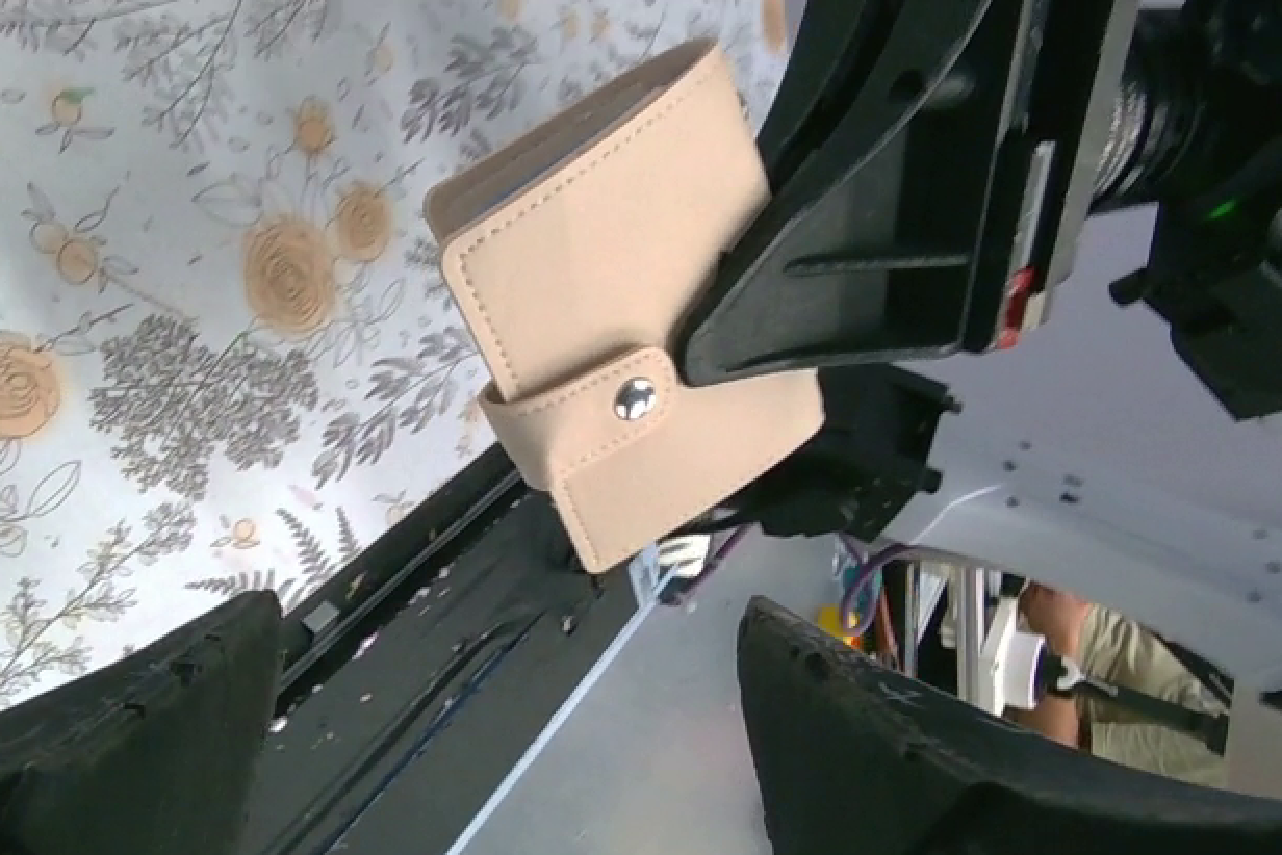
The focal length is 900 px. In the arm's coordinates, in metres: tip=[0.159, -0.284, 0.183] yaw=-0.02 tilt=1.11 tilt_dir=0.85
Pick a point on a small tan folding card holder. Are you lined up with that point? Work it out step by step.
Small tan folding card holder: at (585, 225)
Spot straight below the gripper: (26, 519)
Error right in the image: about 0.039 m
Error up in the image: about 0.069 m
Image right, in the arm's axes = (cos(yaw), sin(yaw)) = (cos(-0.02), sin(-0.02)) = (1.000, -0.020)
Image up, in the arm's axes = (-sin(yaw), cos(yaw)) = (0.020, 1.000)
Move = error right * image right + error up * image up = 0.039 * (1.000, -0.020) + 0.069 * (0.020, 1.000) = (0.040, 0.068) m
New position = tip + move = (0.159, -0.284) + (0.040, 0.068) = (0.199, -0.216) m
Length of the move = sqrt(0.040^2 + 0.068^2) = 0.079 m
Lined up (within 0.02 m)? 0.079 >= 0.02, so no
